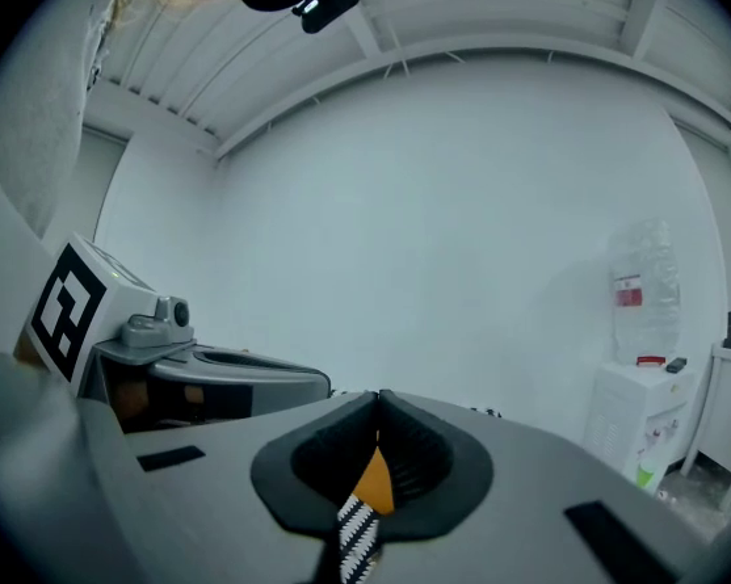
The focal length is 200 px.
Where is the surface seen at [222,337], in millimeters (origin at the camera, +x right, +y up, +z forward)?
(-1247, -398, 1514)

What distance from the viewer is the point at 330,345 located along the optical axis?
102.5 cm

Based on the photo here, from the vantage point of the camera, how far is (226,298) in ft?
4.993

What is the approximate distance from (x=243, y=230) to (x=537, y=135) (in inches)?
82.66

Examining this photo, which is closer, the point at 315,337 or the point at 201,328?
the point at 315,337

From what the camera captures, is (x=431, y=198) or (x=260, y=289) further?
(x=260, y=289)

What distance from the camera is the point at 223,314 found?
1.526m

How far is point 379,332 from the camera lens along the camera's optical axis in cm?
91.6

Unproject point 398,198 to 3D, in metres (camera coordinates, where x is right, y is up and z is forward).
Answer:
(0.162, 0.473, 0.938)

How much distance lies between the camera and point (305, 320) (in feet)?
3.645

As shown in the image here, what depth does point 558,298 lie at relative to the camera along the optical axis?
591mm

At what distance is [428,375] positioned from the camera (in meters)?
0.800

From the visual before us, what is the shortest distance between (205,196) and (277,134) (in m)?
1.022

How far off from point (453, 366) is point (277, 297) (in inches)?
42.59

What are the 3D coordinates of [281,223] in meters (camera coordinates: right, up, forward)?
(-0.584, 0.469, 1.284)

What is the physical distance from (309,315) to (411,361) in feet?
2.003

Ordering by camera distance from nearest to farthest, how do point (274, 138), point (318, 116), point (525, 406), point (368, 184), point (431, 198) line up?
point (525, 406)
point (431, 198)
point (368, 184)
point (318, 116)
point (274, 138)

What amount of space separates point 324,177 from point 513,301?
4.114 feet

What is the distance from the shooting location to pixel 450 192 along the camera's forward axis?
82.7 cm

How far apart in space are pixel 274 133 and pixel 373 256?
1.730 m

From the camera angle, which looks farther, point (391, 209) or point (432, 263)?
point (391, 209)

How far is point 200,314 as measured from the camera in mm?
1687

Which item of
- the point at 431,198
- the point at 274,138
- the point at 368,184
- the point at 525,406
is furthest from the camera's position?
the point at 274,138
